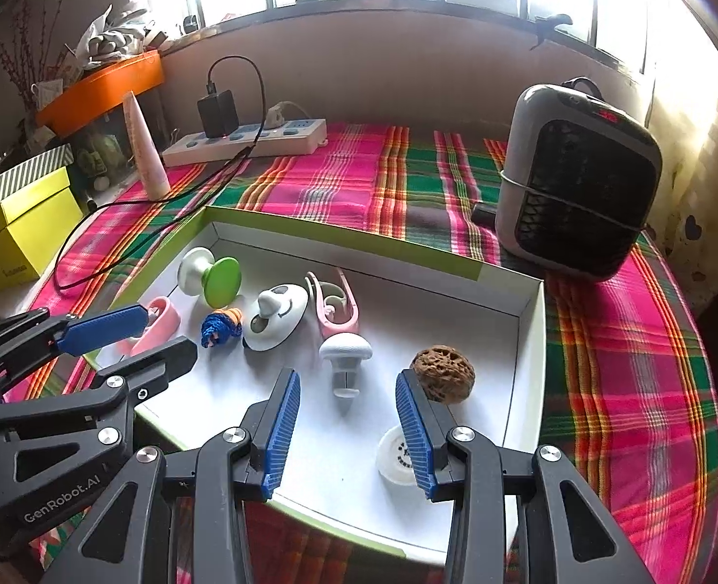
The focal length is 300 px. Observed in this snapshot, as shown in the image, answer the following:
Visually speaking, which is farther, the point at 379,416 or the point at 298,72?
the point at 298,72

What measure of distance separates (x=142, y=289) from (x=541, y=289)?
0.249 m

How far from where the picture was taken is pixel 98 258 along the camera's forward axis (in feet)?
0.774

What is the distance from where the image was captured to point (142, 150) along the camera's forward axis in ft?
0.836

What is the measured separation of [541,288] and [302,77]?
484 millimetres

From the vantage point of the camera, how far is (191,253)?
6.79 inches

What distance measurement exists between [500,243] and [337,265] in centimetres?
12.9

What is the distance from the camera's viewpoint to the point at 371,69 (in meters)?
0.384

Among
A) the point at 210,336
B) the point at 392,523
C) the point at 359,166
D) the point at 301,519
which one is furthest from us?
the point at 359,166

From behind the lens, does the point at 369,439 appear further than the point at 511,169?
No

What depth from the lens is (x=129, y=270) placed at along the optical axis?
0.219 metres

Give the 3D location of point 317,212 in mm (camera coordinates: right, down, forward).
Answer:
(-36, -68, 250)

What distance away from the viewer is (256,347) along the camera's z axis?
152 mm

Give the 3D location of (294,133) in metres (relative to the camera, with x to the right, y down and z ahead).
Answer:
(-0.078, -0.198, 0.331)

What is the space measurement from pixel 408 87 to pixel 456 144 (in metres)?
0.137

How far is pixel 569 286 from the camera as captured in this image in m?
0.190

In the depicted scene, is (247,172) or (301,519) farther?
(247,172)

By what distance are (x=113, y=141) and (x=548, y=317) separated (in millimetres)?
638

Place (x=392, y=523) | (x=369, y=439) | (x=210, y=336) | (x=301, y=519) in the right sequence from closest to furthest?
(x=301, y=519) < (x=392, y=523) < (x=369, y=439) < (x=210, y=336)

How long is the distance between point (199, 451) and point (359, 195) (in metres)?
0.249

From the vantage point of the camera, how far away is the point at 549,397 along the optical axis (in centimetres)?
14.0

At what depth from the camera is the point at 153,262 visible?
0.566ft

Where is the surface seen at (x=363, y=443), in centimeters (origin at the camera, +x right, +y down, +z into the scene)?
(0.3, 7.2, 13.0)
